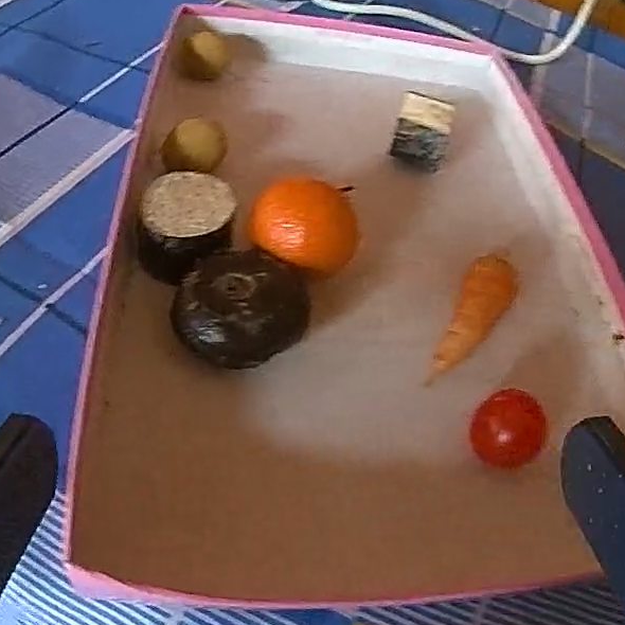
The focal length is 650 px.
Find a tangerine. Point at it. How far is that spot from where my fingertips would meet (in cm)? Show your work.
Where the fingertips would meet: at (305, 402), depth ≈ 13.1 cm
Tangerine: at (304, 222), depth ≈ 22.1 cm
Ahead = object depth − fingertip depth = 22.1 − 13.1 = 9.0 cm
Right of the fingertips ≈ -0.1 cm
Down from the fingertips ≈ -3.8 cm
Distance = √(ahead² + right² + down²) = √(9.0² + (-0.1)² + (-3.8)²) = 9.8 cm
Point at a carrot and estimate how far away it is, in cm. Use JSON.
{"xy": [477, 301], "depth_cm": 22.9}
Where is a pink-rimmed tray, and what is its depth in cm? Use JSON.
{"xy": [609, 280], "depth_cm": 23.5}
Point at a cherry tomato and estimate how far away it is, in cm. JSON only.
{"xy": [509, 428], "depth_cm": 18.6}
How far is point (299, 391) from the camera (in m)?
0.207
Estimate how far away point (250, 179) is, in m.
0.281
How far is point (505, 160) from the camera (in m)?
0.324
